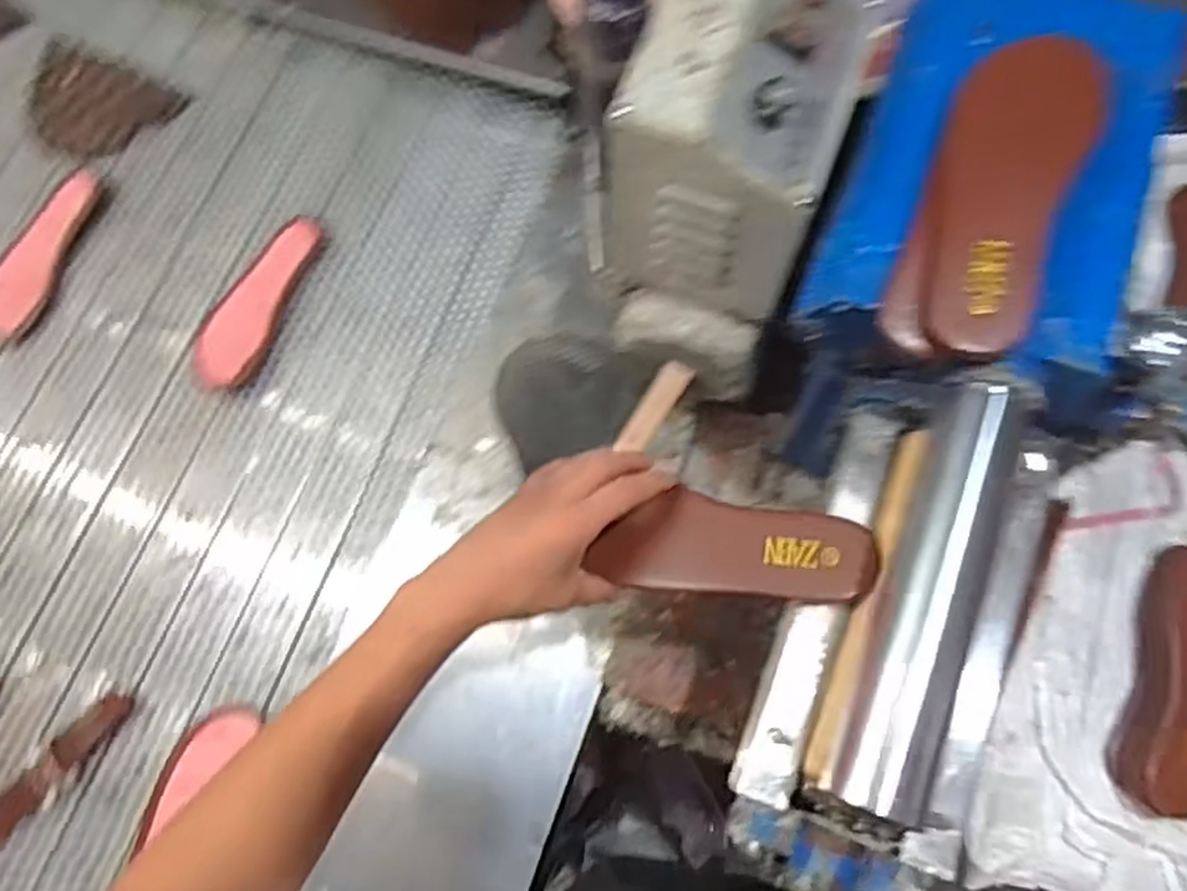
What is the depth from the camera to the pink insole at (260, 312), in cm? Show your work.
Edge pixels: (300, 215), (209, 388)
Actual size across the view ≈ 22.2 cm
Apparent size = √((300 − 209)² + (388 − 215)²) = 195 px
Focal length ≈ 810 px
Depth = focal length × actual size / apparent size = 810 × 22.2 / 195 = 92.2 cm
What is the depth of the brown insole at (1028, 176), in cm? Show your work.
Edge pixels: (1058, 36), (941, 346)
Actual size across the view ≈ 19.7 cm
Apparent size = √((1058 − 941)² + (346 − 36)²) = 331 px
Depth = focal length × actual size / apparent size = 810 × 19.7 / 331 = 48.2 cm
